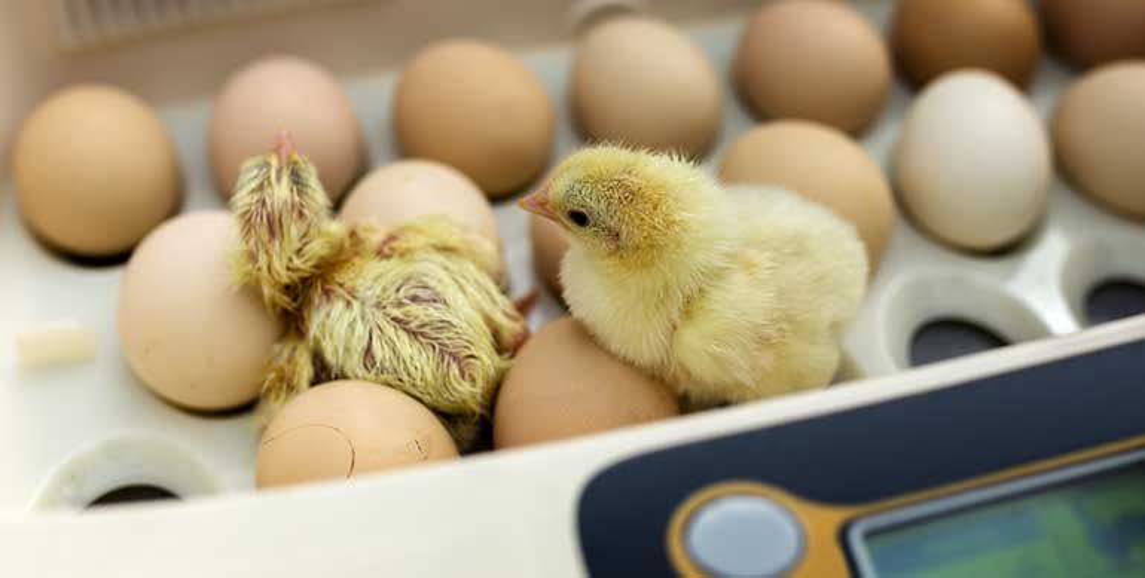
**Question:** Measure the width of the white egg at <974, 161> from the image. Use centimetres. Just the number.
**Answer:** 4.6

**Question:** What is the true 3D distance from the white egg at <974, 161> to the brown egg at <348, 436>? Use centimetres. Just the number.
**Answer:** 20.8

